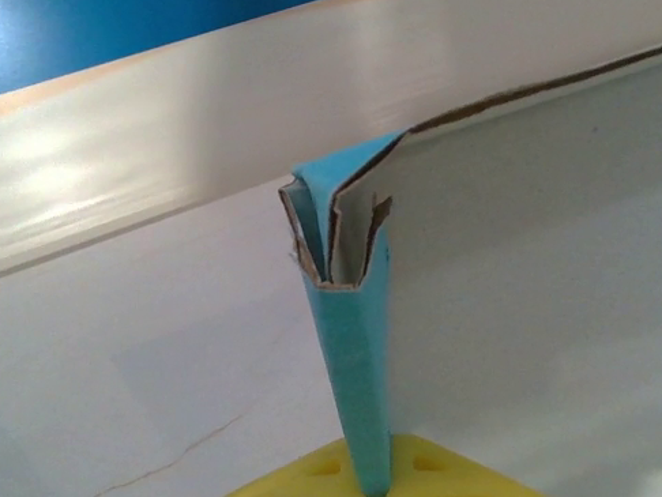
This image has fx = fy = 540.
- Pixel x=169, y=326 or pixel x=19, y=105: which one is nearer the camera? Use a full sentence.
- Of pixel x=169, y=326 and pixel x=19, y=105, nearest the camera position is pixel x=169, y=326.
- What distance is there between pixel x=262, y=29 and pixel x=169, y=326, in inches? Round it. Use a full sentence.
- distance from pixel x=262, y=29 to pixel x=169, y=326 is roughly 11 in
- Range to pixel x=364, y=2, in inches? Round it. Use a full sentence.
- Relative to the camera, pixel x=364, y=2 sits at a depth of 18 in.
- Estimate the camera's range to pixel x=101, y=339. Give it in inches. Round it. Use a full sentence.
- Seen from the camera, pixel x=101, y=339 lies at a depth of 13 in.
- How far is pixel x=624, y=101 from where the picture was taken, in inches? Round it. Use a full sentence.
- From the look of it, pixel x=624, y=101 is 3 in from the camera.
- depth from camera for pixel x=621, y=49
Give it in inches. Round it. Use a full sentence.
- In camera coordinates, pixel x=621, y=49 has a depth of 21 in.
